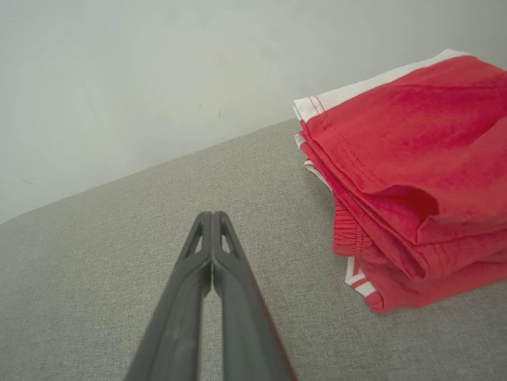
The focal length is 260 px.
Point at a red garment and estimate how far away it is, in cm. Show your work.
Position in the image: (433, 152)
Endpoints: (416, 70), (477, 286)
Span in pixels = √((477 − 416)² + (286 − 70)²) = 224 px
Real span ≈ 14.9 cm
Distance = focal length × real span / span in pixels = 260 × 14.9 / 224 = 17.3 cm
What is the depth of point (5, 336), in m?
0.26
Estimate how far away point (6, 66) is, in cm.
52.7
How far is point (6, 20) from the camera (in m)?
0.48
